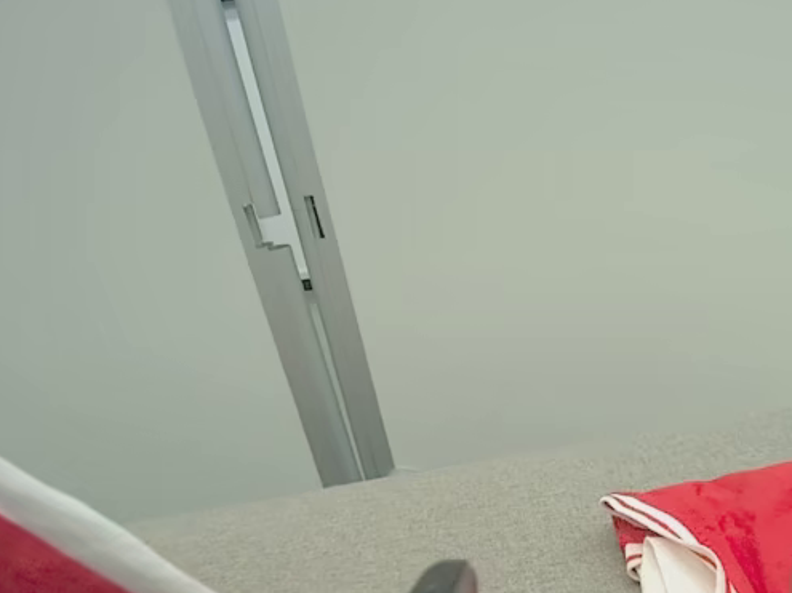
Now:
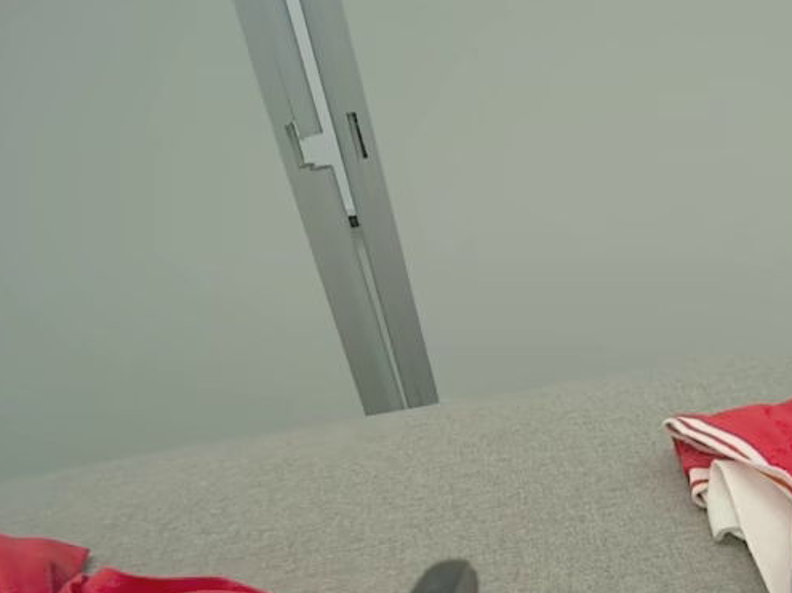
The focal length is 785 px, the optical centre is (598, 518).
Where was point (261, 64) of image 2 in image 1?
[221, 149]
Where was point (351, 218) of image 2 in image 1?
[304, 281]
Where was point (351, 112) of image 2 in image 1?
[308, 195]
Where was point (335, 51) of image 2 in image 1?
[293, 138]
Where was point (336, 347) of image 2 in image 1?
[292, 416]
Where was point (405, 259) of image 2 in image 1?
[361, 332]
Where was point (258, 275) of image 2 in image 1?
[215, 348]
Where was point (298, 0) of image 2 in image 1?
[258, 90]
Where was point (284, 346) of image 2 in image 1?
[239, 415]
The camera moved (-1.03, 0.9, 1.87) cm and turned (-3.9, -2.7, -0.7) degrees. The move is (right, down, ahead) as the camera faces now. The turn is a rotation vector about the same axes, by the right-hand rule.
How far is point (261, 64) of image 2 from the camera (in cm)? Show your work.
In image 1: (221, 149)
Lens distortion: too large to triangulate
Depth ≈ 60.9 cm
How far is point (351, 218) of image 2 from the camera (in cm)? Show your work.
In image 1: (304, 281)
Lens distortion: small
Corrected for the turn = (304, 281) rotated by (3.9, 2.7, 0.7) degrees = (342, 222)
Parallax in x = 342 - 351 = -9 px, too small to triangulate
Depth ≈ 68.8 cm
